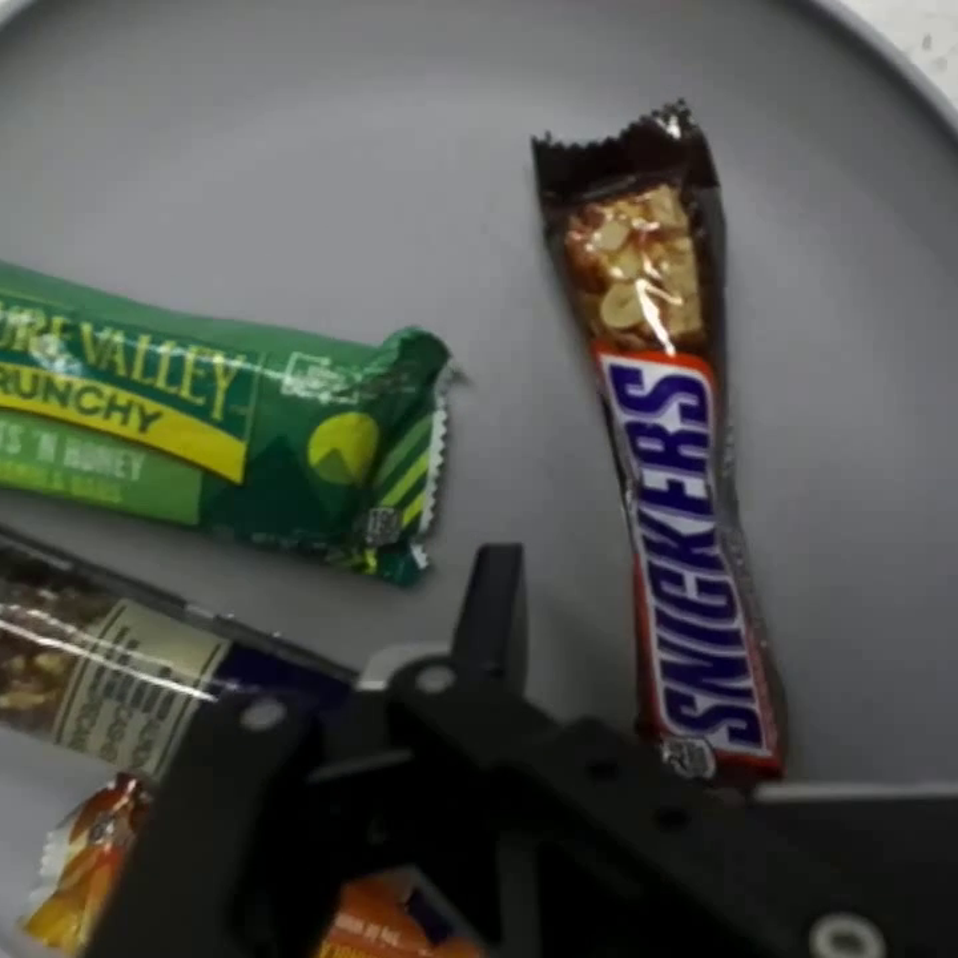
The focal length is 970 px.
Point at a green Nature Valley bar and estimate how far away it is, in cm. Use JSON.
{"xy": [77, 399], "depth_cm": 17.1}
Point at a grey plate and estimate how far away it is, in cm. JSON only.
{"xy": [890, 306], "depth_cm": 19.3}
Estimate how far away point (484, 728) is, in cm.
10.2
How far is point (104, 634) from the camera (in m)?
0.193
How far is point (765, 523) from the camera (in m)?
0.206
